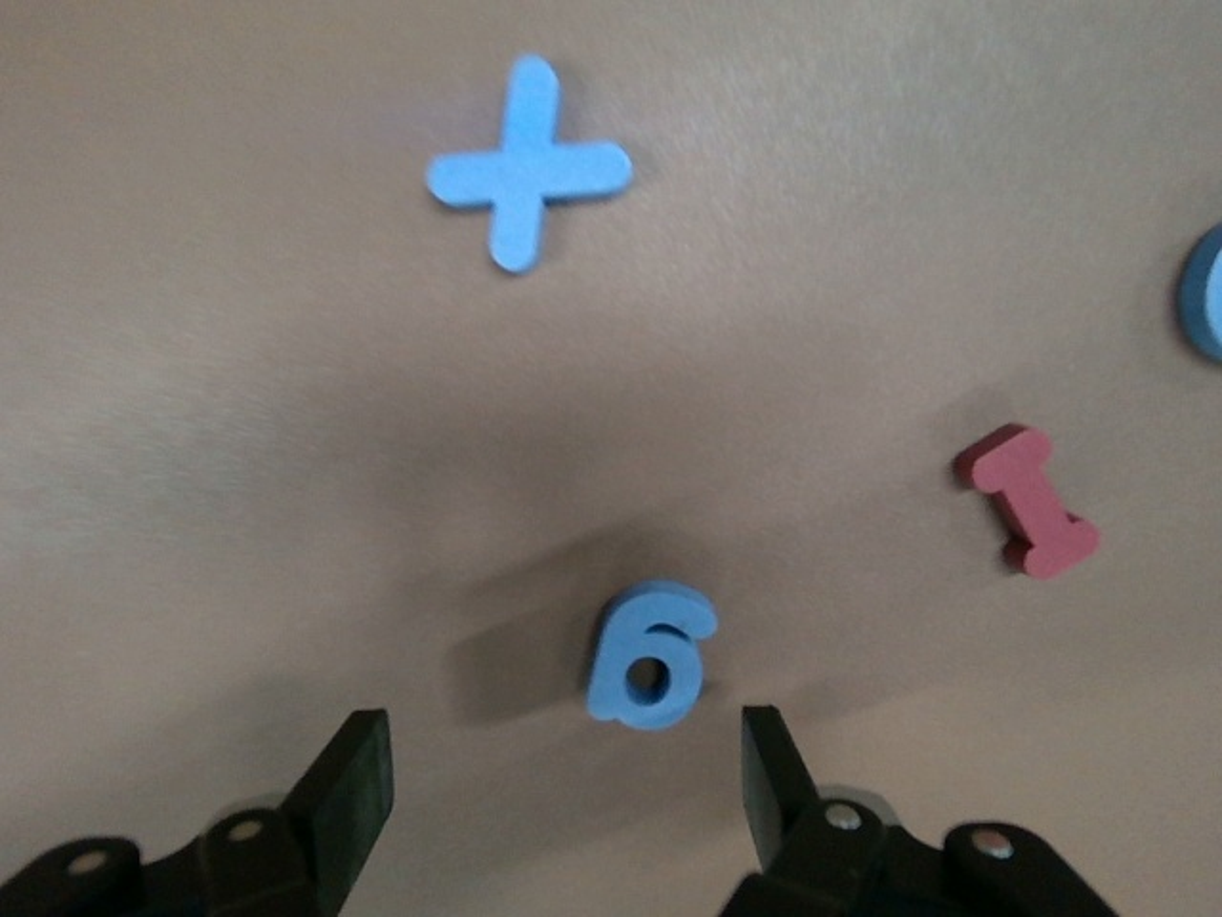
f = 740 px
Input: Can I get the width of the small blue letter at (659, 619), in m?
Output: 0.02
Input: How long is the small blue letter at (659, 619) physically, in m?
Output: 0.03
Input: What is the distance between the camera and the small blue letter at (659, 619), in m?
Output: 0.16
